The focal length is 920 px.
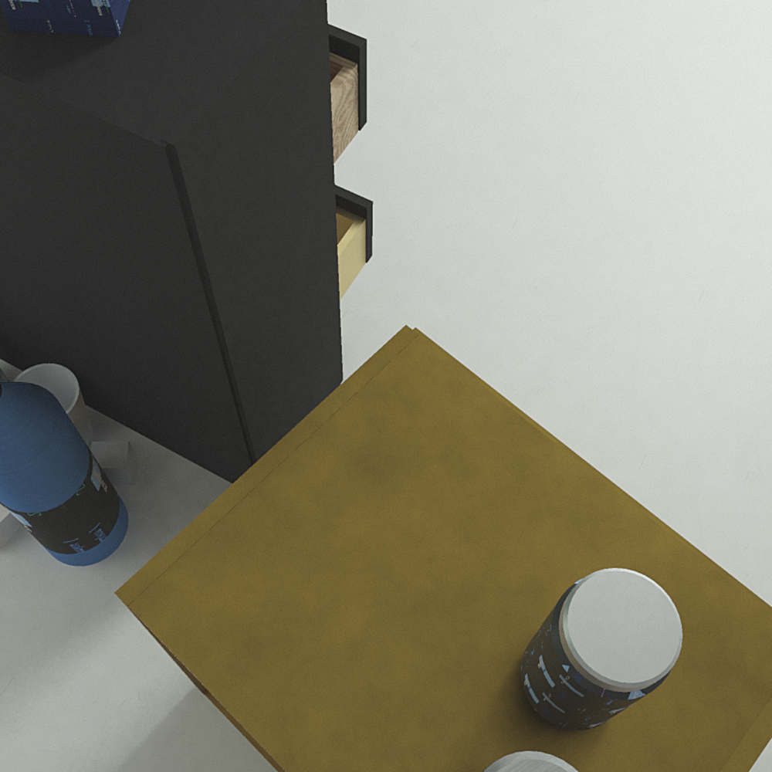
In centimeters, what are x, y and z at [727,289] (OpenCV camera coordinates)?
(41.5, -11.7, 111.6)

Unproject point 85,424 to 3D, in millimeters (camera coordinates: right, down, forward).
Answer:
(-317, 40, 970)

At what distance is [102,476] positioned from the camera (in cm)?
86.8

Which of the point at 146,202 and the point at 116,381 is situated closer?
the point at 146,202

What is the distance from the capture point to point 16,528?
95.1cm

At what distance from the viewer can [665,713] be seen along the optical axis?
0.570 m

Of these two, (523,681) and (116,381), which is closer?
(523,681)

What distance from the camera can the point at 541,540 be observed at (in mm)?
622

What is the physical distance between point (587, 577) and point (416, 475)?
191mm

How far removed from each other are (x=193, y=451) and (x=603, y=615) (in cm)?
58.6

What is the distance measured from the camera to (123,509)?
3.109 feet

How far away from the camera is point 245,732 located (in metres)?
0.853

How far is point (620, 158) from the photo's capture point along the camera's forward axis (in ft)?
3.977

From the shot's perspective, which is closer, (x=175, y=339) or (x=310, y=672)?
(x=310, y=672)

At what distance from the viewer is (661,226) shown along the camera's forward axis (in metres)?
1.160

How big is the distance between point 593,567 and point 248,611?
22.9cm

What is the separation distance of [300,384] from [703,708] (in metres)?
0.484
